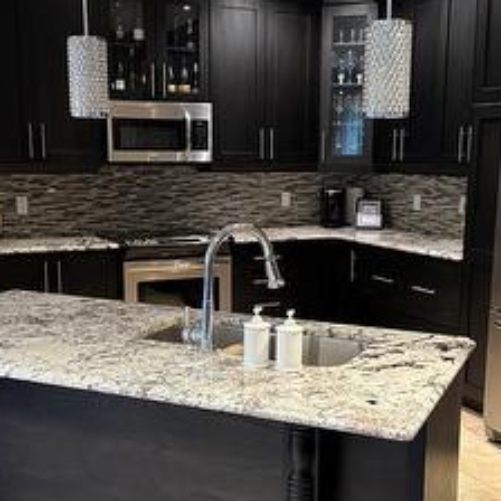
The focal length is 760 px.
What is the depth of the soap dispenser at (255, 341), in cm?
211.3
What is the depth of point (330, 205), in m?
5.717
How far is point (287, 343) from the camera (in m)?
2.109
